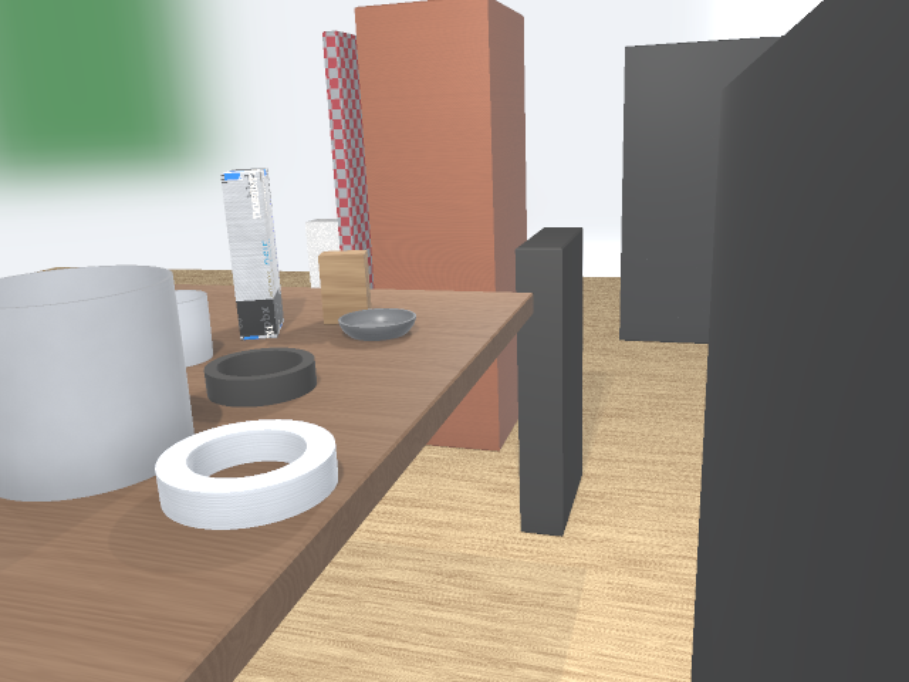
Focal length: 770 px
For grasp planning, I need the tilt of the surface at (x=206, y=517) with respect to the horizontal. 90 degrees
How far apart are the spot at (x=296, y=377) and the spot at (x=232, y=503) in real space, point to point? 0.223 m
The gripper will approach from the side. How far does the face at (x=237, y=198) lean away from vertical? 0 degrees
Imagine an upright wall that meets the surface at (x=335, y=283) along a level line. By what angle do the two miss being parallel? 0 degrees
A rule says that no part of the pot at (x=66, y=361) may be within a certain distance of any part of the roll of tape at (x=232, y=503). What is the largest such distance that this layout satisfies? 0.016 m
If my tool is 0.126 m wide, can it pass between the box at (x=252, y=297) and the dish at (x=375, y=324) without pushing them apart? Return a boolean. false
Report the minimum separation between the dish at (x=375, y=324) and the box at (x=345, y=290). 0.005 m
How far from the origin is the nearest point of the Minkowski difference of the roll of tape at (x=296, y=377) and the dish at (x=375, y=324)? 0.104 m
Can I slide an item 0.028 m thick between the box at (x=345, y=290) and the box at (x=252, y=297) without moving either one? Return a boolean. true
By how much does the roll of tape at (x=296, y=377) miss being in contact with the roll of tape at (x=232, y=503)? 0.096 m
